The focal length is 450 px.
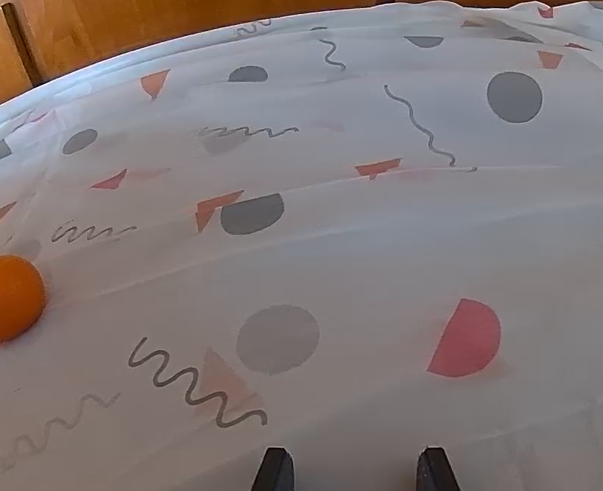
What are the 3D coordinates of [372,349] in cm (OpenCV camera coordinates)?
(2.4, 3.5, 14.7)

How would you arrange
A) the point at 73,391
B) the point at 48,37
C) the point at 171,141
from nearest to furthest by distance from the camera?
the point at 73,391
the point at 171,141
the point at 48,37

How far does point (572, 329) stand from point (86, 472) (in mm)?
179

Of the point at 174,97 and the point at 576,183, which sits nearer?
the point at 576,183

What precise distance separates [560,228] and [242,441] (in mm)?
157

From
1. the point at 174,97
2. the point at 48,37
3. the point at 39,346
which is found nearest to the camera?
the point at 39,346

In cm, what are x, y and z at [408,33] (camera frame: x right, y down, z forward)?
(9.3, -20.3, 38.6)

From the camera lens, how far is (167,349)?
16.4 centimetres

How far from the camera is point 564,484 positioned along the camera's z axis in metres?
0.099

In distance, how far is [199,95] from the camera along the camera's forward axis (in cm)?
32.4

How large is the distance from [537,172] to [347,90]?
12.2 cm

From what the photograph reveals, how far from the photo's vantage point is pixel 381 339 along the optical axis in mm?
150

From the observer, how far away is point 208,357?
6.21 inches

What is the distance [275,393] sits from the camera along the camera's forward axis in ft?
0.464

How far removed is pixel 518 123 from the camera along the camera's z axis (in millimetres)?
223

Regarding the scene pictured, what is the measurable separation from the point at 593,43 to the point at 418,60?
0.189 metres

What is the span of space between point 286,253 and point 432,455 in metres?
0.110

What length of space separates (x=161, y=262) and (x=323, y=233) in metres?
0.075

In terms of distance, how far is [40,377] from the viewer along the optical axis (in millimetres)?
164

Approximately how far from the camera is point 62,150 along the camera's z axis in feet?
1.055

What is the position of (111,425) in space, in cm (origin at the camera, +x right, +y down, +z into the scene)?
(-6.9, 6.0, 14.2)

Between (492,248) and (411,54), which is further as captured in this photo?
(411,54)

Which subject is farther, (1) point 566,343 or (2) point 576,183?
(2) point 576,183
